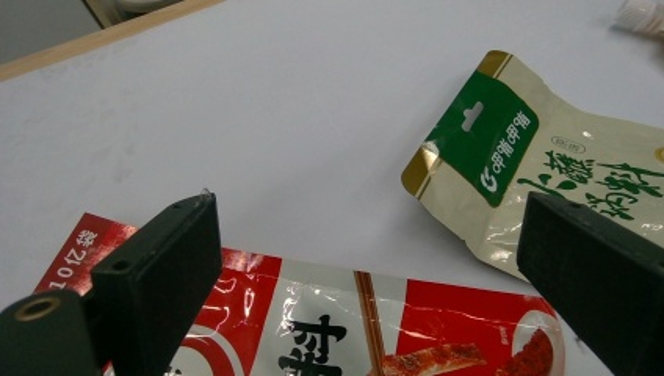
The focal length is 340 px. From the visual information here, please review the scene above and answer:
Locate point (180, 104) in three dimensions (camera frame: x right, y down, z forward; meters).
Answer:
(-0.114, -0.063, 0.255)

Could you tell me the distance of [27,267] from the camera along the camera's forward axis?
18.6 centimetres

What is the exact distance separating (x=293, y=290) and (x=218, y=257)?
0.065 metres

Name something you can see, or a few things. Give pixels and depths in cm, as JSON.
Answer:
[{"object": "red packet", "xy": [345, 328], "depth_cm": 13.7}]

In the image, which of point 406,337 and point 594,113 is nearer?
point 406,337

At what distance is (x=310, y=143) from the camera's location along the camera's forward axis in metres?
0.216

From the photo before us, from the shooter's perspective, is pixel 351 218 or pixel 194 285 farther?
pixel 351 218

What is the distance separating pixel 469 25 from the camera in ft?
0.897

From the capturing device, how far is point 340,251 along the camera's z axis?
0.558 ft

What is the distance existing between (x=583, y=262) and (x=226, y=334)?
13.2 centimetres

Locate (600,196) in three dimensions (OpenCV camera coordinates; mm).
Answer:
(128, 4, 161)

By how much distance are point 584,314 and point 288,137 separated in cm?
18.0

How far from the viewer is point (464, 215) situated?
0.509 feet

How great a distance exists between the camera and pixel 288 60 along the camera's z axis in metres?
0.273

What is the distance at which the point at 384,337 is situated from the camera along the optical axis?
0.425ft

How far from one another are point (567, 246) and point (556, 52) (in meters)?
0.224

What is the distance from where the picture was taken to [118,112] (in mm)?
259

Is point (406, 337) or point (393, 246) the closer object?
point (406, 337)
